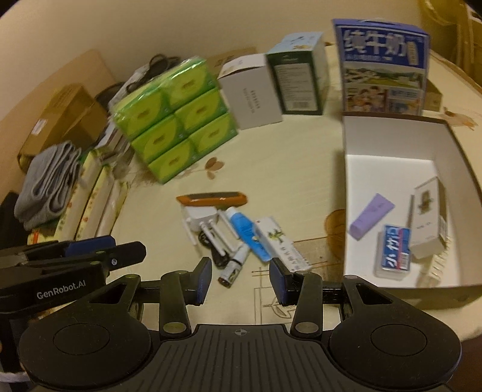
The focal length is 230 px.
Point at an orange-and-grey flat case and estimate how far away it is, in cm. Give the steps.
Location: (211, 197)
Endpoints: (176, 199), (247, 199)
Apparent size = 247 - 176 = 71 px
Actual size ≈ 14.8 cm
Distance = focal length * actual size / apparent size = 230 * 14.8 / 71 = 47.9 cm
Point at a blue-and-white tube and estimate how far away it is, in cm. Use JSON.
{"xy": [243, 226], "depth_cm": 42.5}
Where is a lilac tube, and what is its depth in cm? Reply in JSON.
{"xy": [371, 216], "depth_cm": 35.1}
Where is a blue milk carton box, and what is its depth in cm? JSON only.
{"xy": [382, 66], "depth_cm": 35.8}
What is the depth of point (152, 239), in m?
0.509
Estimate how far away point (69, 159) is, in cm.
49.5
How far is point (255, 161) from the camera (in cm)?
55.4
